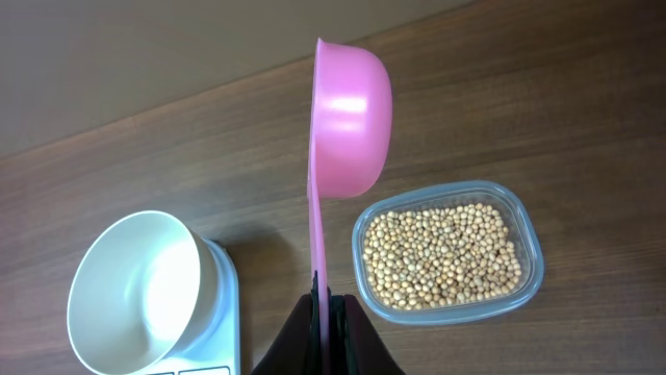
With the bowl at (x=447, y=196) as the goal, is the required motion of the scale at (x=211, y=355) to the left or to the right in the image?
right
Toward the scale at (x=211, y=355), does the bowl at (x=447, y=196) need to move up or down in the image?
down
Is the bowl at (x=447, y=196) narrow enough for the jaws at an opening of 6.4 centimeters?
no
